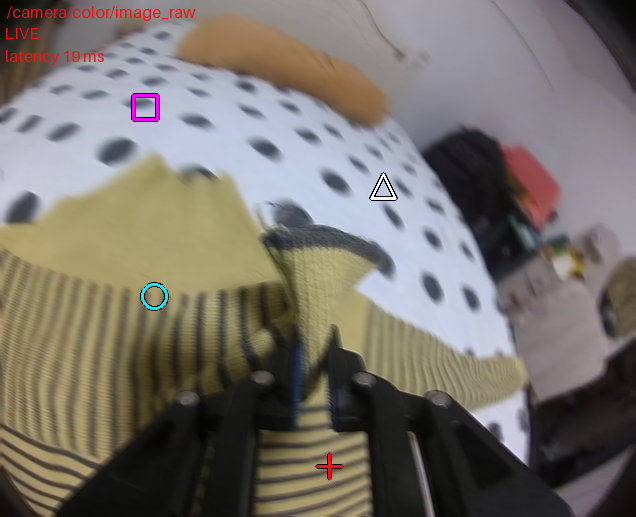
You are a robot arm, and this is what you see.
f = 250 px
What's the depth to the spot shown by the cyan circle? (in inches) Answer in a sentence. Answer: Its depth is about 7.3 inches.
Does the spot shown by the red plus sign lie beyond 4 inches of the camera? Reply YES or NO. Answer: YES
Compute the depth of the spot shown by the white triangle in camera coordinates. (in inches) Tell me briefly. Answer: Approximately 22.3 inches.
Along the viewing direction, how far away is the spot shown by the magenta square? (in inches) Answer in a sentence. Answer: It's 12.5 inches away.
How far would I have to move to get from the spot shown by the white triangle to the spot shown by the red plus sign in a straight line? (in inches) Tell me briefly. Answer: 22.6 inches or so.
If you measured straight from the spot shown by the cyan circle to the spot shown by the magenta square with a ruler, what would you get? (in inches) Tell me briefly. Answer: Somewhere around 16.1 inches.
